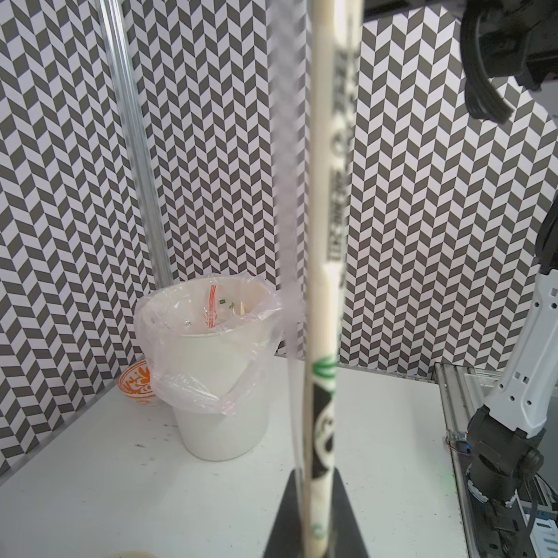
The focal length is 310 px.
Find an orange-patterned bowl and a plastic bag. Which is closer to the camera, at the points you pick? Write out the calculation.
Orange-patterned bowl: at (133, 382), depth ≈ 60.4 cm
Plastic bag: at (198, 343), depth ≈ 39.5 cm
Compare the depths: 39.5 < 60.4
Closer: plastic bag
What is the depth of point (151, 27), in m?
0.577
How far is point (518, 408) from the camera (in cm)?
37.8
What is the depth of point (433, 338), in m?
0.709
